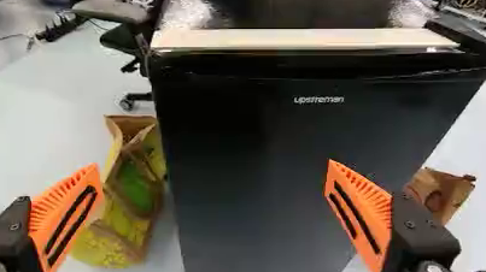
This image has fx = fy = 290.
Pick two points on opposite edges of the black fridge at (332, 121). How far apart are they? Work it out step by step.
Actual size ≈ 44.5 cm
Opposite edges: (161, 126), (455, 119)
Size in the image = sqrt((455 - 161)^2 + (126 - 119)^2) = 294 px
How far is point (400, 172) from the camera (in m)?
0.519
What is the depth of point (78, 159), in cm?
124.4
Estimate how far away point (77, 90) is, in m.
1.606
